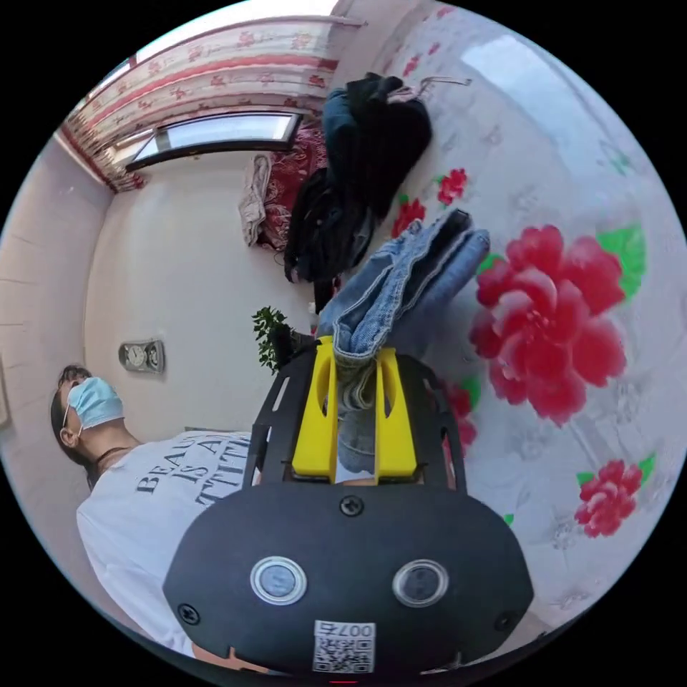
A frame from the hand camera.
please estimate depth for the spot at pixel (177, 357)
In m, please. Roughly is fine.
Looks like 1.5 meters.
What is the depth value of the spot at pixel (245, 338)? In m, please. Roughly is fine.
Roughly 1.7 meters from the viewpoint.
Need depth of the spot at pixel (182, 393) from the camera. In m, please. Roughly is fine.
Somewhere near 1.5 meters.
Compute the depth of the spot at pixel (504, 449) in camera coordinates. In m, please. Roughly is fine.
I'd say 0.2 meters.
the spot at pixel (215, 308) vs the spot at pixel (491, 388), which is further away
The spot at pixel (215, 308) is the farther one.
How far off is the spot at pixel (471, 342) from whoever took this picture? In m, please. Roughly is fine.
Estimated at 0.3 meters.
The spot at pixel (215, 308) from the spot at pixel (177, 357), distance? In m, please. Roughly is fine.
My estimate is 0.6 meters.
